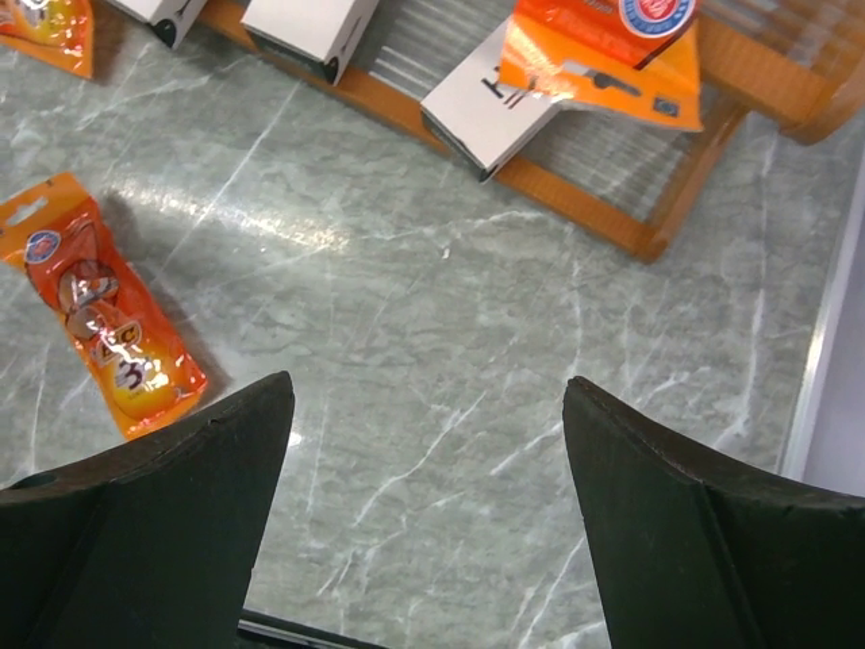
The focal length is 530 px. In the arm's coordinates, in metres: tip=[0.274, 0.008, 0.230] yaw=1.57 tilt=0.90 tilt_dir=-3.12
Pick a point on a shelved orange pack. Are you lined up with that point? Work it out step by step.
Shelved orange pack: at (608, 54)
Spot straight below the gripper: (447, 355)
Offset right in the picture ≈ 0.062 m
Offset up in the picture ≈ 0.112 m
Picture right, in the arm's axes = (cos(yaw), sin(yaw)) = (cos(1.57), sin(1.57)) = (0.001, 1.000)
Picture up, in the arm's axes = (-sin(yaw), cos(yaw)) = (-1.000, 0.001)
Move = offset right · picture right + offset up · picture up = 0.062 · (0.001, 1.000) + 0.112 · (-1.000, 0.001) = (-0.112, 0.062) m
Goal = tip + move = (0.274, 0.008) + (-0.112, 0.062) = (0.162, 0.070) m
Length of the move = √((-0.112)² + 0.062²) = 0.128 m
Lined up (within 0.02 m)? 0.128 ≥ 0.02, so no
